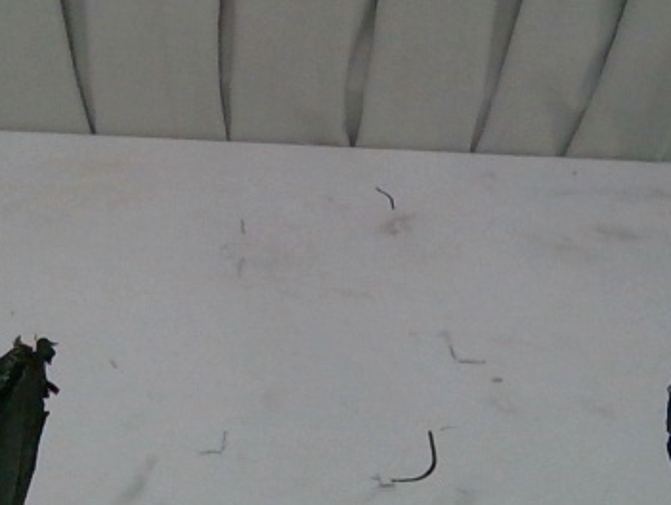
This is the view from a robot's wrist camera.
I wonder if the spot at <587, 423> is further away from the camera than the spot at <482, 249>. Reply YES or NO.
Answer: NO.
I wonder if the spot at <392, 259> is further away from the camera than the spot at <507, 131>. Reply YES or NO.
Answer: NO.
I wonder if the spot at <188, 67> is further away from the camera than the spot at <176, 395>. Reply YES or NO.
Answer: YES.
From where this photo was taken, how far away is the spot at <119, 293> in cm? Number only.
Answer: 51.7
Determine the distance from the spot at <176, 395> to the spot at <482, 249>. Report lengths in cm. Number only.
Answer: 26.6
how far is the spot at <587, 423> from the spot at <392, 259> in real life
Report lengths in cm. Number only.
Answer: 18.0
